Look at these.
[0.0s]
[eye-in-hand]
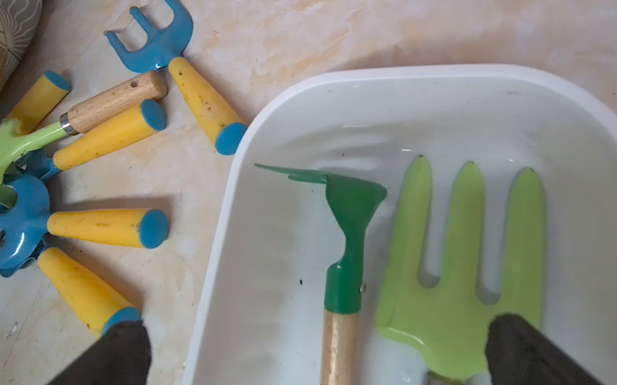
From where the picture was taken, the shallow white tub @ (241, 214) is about 19 centimeters away.
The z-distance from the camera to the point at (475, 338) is 18 centimeters.
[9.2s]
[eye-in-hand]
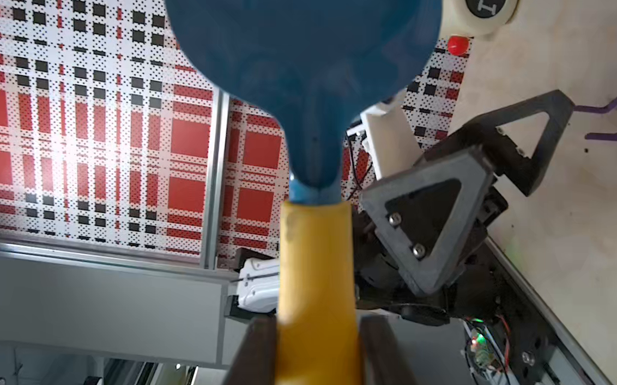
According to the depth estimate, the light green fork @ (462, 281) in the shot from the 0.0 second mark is 19 centimeters from the camera.
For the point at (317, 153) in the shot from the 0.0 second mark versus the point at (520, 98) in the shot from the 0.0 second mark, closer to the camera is the point at (520, 98) in the shot from the 0.0 second mark.
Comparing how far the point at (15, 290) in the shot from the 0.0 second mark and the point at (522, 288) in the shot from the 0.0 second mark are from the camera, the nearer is the point at (522, 288) in the shot from the 0.0 second mark.
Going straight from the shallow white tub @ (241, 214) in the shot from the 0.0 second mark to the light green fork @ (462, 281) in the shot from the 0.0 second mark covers 11 centimeters.
